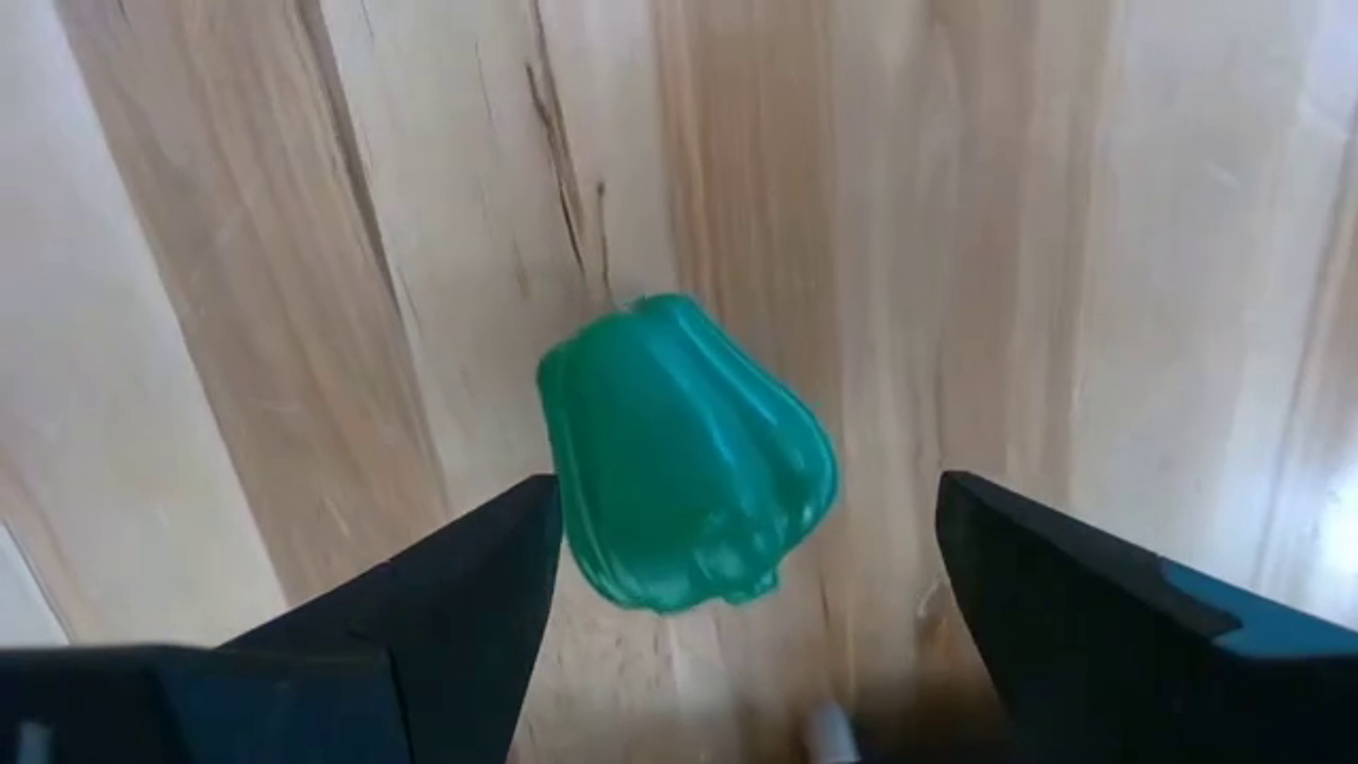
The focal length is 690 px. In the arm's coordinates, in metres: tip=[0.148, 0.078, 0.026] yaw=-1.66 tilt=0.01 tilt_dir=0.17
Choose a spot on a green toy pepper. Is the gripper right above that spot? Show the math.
Green toy pepper: pixel (684, 450)
Spot straight below the gripper: (760, 502)
Offset right in the image ~ -0.012 m
Offset up in the image ~ 0.008 m
Image right, in the arm's axes = (cos(yaw), sin(yaw)) = (cos(-1.66), sin(-1.66)) = (-0.089, -0.996)
Image up, in the arm's axes = (-sin(yaw), cos(yaw)) = (0.996, -0.089)
Move = offset right * image right + offset up * image up = -0.012 * (-0.089, -0.996) + 0.008 * (0.996, -0.089) = (0.009, 0.011) m
Goal = tip + move = (0.148, 0.078) + (0.009, 0.011) = (0.157, 0.089) m
Length of the move = sqrt(0.009**2 + 0.011**2) = 0.014 m
Lined up (within 0.02 m)? 0.014 < 0.02, so yes
